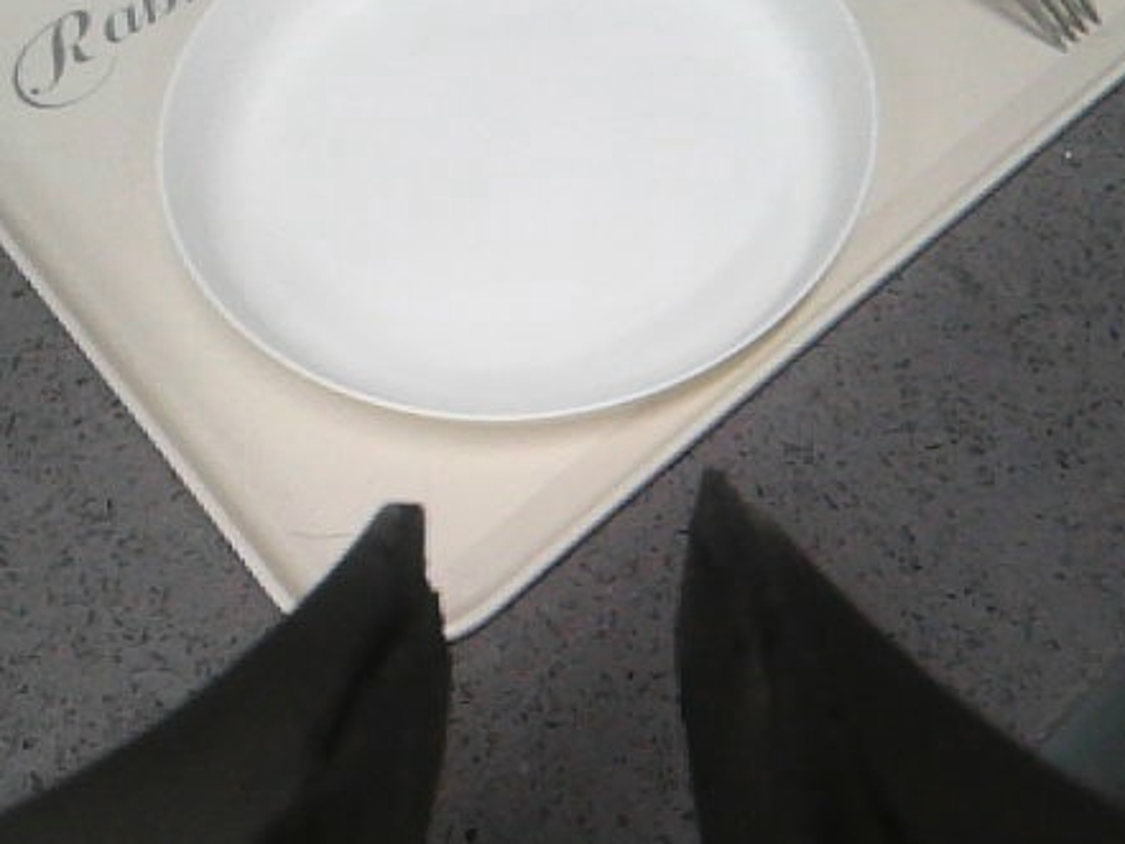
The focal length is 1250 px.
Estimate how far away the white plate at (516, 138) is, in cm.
32.0
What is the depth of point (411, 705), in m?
0.103
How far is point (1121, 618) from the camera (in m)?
0.268
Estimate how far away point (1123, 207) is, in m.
0.322
